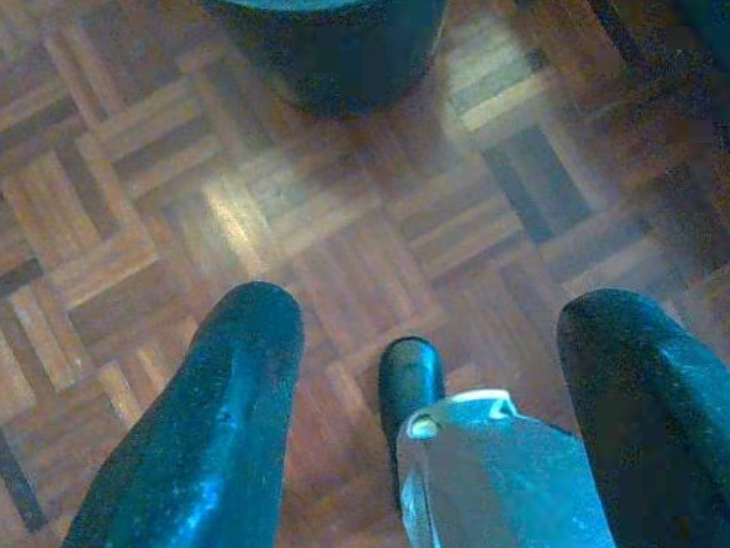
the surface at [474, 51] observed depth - 27 inches.
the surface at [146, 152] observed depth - 27 inches.
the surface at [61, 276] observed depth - 26 inches.
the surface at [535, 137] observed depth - 26 inches.
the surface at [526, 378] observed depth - 25 inches.
